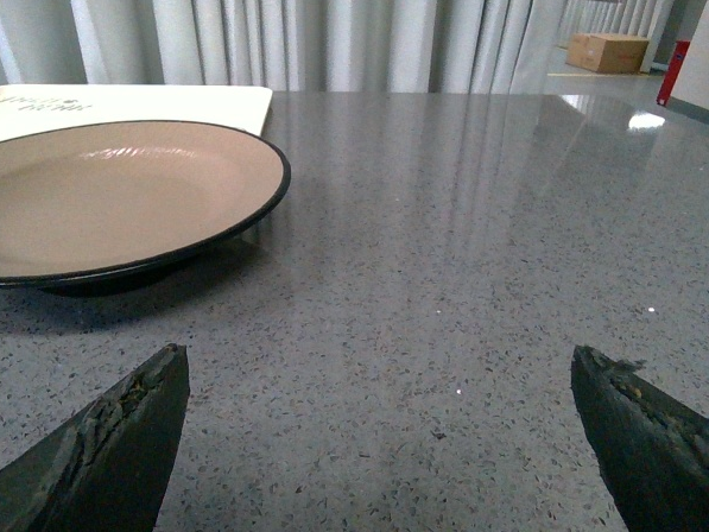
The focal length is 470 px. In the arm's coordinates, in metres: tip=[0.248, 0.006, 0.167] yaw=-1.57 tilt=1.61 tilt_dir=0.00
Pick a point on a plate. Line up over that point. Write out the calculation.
Plate: pixel (95, 202)
Where the gripper would land: below the image
Offset right in the image ≈ -0.161 m
Offset up in the image ≈ 0.208 m
Image right, in the arm's axes = (cos(yaw), sin(yaw)) = (cos(-1.57), sin(-1.57)) = (0.001, -1.000)
Image up, in the arm's axes = (-sin(yaw), cos(yaw)) = (1.000, 0.001)
Move = offset right * image right + offset up * image up = -0.161 * (0.001, -1.000) + 0.208 * (1.000, 0.001) = (0.208, 0.161) m
Goal = tip + move = (0.248, 0.006) + (0.208, 0.161) = (0.456, 0.167) m
Distance to move = sqrt(0.208^2 + 0.161^2) = 0.263 m
Lined up to begin with (within 0.02 m)? 0.263 >= 0.02, so no
